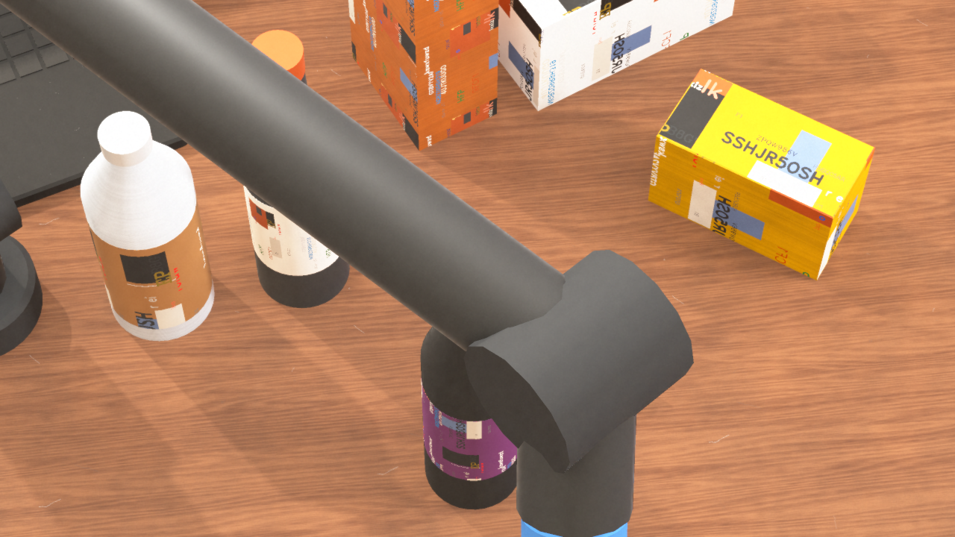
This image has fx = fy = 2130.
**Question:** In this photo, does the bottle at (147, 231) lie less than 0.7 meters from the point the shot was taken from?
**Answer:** No.

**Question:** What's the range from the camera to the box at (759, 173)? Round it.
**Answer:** 1.3 meters, roughly.

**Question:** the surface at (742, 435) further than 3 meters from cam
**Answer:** No.

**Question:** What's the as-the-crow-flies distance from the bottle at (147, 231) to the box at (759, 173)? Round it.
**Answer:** 0.4 meters or so.

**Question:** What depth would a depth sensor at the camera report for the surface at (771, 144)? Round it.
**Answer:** Maybe 1.4 meters.

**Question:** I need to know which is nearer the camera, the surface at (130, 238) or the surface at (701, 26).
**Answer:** The surface at (130, 238) is closer to the camera.

